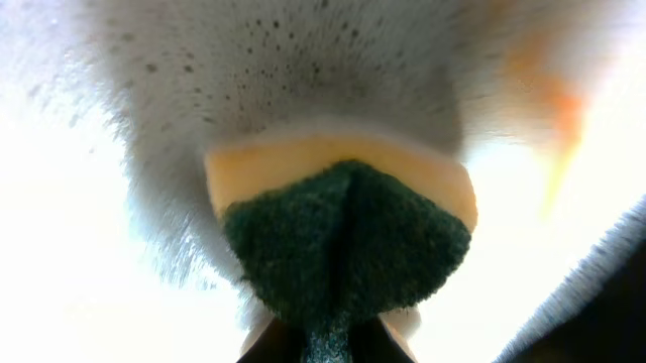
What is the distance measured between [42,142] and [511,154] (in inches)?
4.10

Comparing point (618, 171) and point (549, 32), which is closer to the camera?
point (549, 32)

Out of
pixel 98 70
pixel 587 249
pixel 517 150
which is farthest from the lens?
pixel 587 249

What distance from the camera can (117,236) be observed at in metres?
0.08

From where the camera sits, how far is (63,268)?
0.08 meters

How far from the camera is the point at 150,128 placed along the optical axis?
0.215ft

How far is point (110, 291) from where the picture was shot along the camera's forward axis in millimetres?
89

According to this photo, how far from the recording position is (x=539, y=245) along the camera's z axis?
0.319 ft

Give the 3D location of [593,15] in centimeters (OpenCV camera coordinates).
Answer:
(5.4, -3.4, 6.5)

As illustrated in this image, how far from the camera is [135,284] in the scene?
0.291 ft

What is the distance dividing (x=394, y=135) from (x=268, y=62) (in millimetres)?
33

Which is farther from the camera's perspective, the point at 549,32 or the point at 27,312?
the point at 27,312

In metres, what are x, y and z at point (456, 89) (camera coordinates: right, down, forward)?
(0.028, -0.020, 0.070)

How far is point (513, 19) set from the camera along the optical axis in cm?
6.3

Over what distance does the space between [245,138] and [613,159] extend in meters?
0.09

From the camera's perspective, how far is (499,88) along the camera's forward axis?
70mm

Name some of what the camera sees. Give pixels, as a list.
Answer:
- yellow-and-green scouring sponge (348, 227)

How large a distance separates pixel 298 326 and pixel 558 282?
9.2 centimetres
